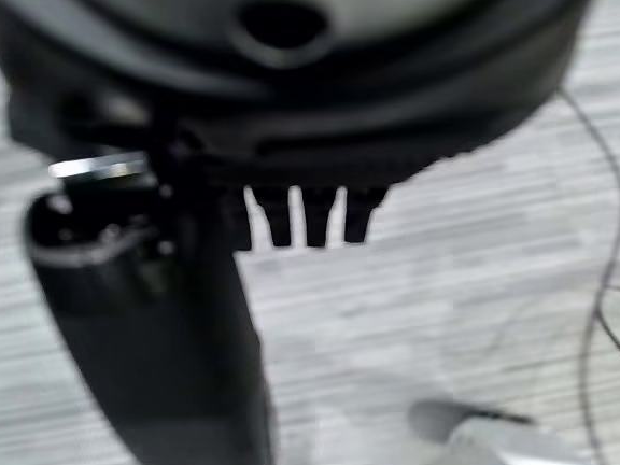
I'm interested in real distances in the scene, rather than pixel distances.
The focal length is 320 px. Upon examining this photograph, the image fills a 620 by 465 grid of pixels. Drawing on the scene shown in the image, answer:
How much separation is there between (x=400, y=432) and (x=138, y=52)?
635mm

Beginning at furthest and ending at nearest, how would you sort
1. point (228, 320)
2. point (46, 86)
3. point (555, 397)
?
point (555, 397), point (228, 320), point (46, 86)

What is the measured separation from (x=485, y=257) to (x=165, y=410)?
64.2 cm

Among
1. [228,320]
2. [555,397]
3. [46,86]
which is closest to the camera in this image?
[46,86]

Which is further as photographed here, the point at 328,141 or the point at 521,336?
the point at 521,336

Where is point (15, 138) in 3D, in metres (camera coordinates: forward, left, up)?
(0.063, 0.056, 0.018)

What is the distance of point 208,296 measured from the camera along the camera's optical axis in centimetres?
6.8

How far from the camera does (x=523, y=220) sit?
0.615 m

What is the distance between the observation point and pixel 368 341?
1.915 ft

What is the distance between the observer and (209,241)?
0.071 m

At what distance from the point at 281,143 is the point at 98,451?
815 millimetres

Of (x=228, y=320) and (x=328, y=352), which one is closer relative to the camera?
(x=228, y=320)

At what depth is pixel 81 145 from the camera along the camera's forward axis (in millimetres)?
62

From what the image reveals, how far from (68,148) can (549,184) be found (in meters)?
0.768

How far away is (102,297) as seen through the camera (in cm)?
6.0

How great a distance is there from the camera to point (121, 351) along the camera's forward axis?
0.206 ft

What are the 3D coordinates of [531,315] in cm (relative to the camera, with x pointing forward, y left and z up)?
(57.0, -39.6, -15.0)

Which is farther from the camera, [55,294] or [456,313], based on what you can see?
[456,313]

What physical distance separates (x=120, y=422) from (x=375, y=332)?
559mm

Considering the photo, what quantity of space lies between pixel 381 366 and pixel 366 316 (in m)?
0.090

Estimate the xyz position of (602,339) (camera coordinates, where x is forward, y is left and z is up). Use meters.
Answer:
(0.554, -0.516, -0.189)

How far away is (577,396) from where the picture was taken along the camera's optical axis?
1.745 ft

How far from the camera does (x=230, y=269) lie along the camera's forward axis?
7.7cm
